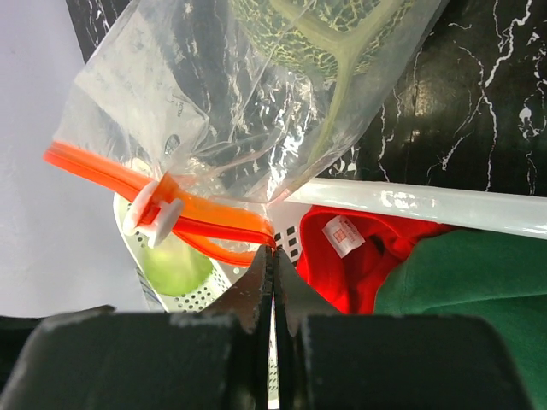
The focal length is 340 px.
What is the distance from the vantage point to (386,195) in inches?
6.58

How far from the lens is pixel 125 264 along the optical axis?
835 millimetres

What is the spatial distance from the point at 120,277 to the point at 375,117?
77.8cm

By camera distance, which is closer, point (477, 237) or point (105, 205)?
point (477, 237)

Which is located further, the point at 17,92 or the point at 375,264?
the point at 17,92

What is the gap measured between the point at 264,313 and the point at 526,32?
219mm

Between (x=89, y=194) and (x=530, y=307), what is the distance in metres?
0.77

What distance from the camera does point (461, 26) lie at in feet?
0.67

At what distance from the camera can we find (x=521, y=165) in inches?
8.40

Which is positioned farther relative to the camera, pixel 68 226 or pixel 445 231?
pixel 68 226

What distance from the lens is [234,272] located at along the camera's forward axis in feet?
1.19

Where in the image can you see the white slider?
(155, 214)

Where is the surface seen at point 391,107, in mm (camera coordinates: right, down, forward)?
(87, -78, 256)

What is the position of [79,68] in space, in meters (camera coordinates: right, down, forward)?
(-0.369, -0.261, 0.617)

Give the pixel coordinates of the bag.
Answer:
(214, 112)

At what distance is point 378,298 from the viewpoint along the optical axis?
19.0cm

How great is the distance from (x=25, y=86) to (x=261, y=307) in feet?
2.32

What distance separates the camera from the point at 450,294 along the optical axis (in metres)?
0.15

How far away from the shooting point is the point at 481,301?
0.509ft
